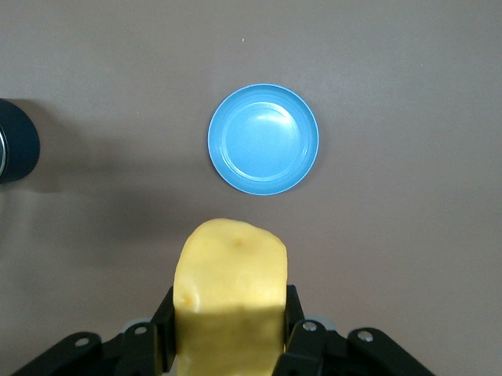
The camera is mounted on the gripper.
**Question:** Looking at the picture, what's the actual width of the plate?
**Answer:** about 198 millimeters

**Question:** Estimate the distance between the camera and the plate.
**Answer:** about 554 millimeters

